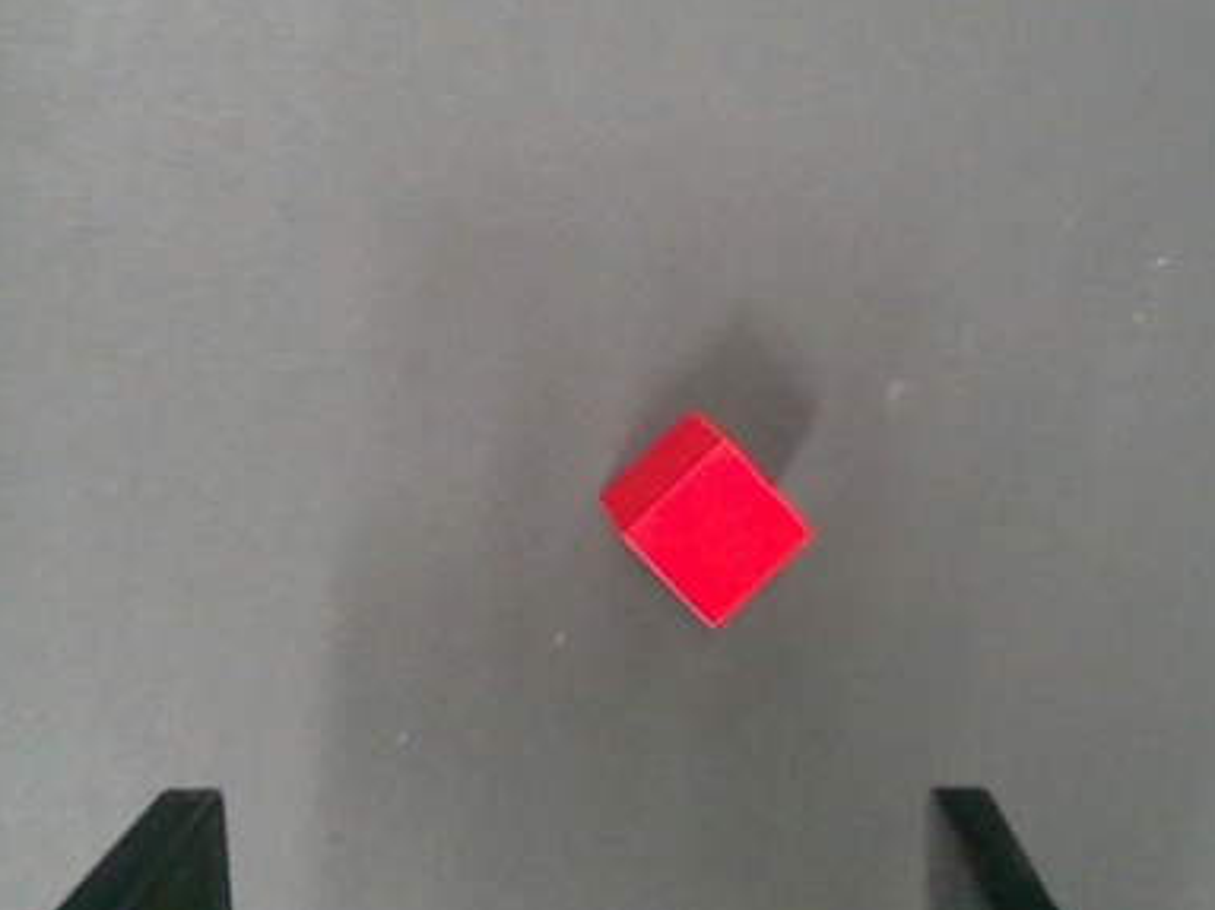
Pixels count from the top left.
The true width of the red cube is 1.8 in.
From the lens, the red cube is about 11.6 in away.
